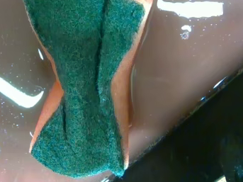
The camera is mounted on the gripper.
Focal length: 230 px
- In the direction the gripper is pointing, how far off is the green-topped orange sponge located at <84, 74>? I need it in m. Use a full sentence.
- Looking down the gripper's axis, the fingertips are behind the green-topped orange sponge located at <84, 74> by 0.013 meters.
